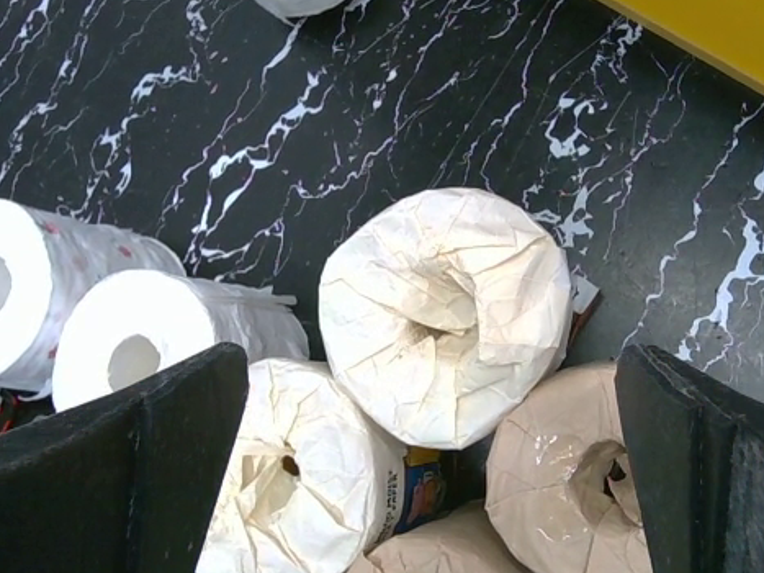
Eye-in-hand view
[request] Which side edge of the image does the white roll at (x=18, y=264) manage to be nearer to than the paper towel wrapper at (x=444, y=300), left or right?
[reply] left
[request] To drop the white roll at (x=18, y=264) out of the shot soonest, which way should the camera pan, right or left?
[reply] right
